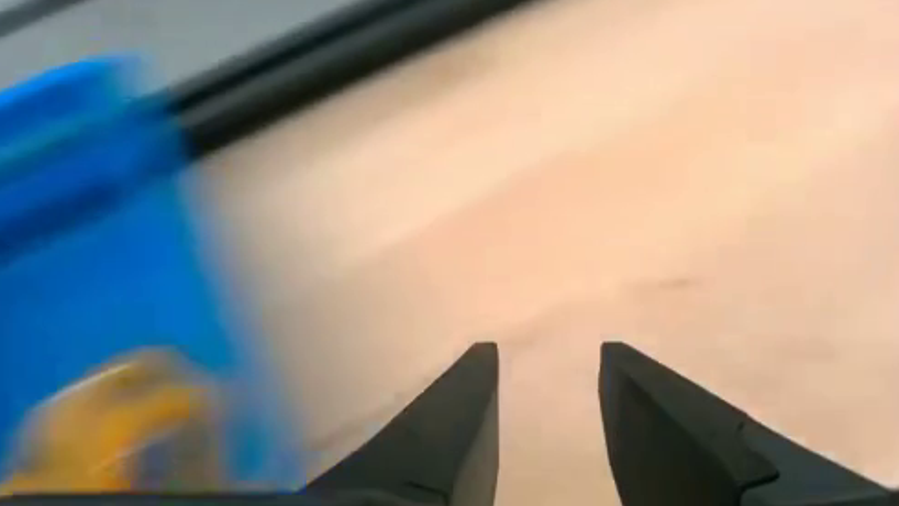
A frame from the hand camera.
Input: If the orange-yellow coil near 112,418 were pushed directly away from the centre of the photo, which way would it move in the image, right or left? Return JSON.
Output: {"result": "left"}
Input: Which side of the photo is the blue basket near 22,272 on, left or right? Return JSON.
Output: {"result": "left"}
